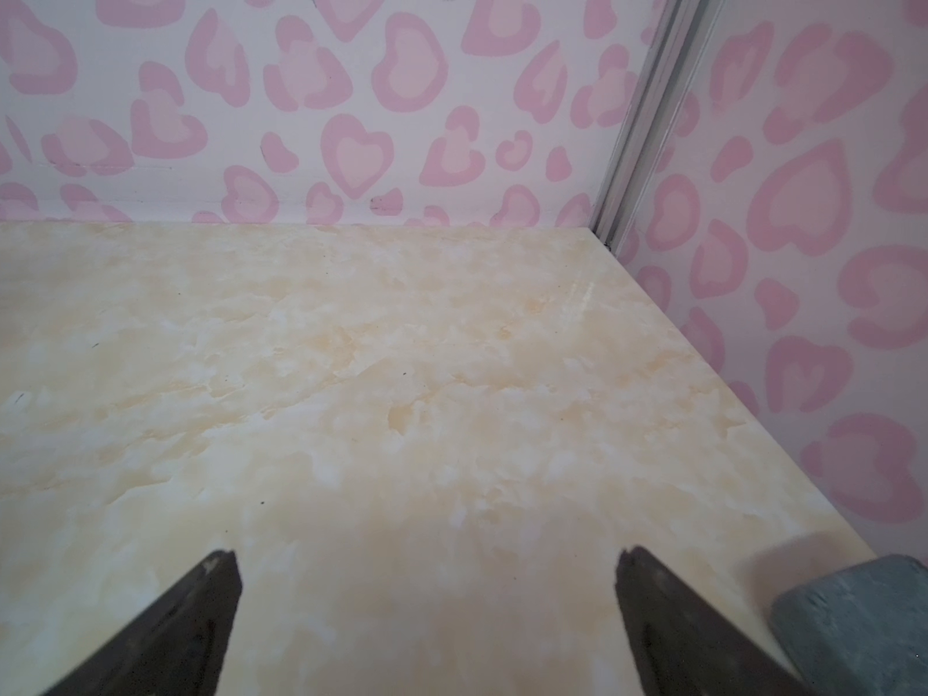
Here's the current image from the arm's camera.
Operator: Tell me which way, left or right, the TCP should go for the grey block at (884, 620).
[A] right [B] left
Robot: A
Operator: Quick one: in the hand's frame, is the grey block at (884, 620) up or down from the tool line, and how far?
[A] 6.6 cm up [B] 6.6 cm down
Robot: B
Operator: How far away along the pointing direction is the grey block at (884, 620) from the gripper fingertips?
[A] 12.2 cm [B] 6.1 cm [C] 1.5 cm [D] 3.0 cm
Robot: D
